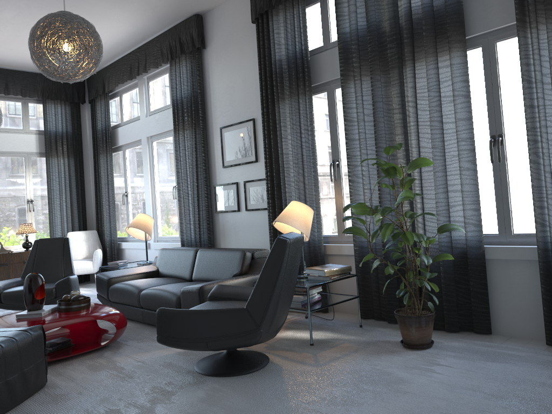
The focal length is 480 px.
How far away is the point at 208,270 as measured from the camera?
4.46m

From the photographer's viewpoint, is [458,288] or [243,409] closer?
[243,409]

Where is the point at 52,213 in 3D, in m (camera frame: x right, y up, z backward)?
(-3.43, -0.40, -7.33)

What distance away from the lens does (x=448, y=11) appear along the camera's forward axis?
341cm

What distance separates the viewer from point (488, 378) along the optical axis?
2.50m

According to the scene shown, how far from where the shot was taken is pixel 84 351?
139 inches

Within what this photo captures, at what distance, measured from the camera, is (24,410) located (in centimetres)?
255

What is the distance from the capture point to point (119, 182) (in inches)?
293

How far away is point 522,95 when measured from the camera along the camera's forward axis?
126 inches

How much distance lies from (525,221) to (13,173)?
685 centimetres

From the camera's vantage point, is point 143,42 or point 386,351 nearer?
point 386,351

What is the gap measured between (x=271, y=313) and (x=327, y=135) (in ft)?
6.94

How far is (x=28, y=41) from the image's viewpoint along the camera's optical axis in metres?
3.44

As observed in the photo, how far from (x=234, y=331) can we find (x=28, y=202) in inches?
227

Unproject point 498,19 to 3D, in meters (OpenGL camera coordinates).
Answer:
(1.51, 1.14, -3.24)

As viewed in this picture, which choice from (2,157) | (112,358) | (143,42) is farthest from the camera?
(2,157)

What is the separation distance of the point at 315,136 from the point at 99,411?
292 centimetres

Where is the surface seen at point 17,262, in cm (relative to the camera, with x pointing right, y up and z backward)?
(-358, -103, -661)

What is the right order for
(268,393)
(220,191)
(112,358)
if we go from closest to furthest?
(268,393), (112,358), (220,191)

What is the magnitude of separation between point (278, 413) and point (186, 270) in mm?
2614

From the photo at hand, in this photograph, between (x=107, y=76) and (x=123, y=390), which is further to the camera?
(x=107, y=76)

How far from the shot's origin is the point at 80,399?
104 inches

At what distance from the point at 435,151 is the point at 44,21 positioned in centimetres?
292
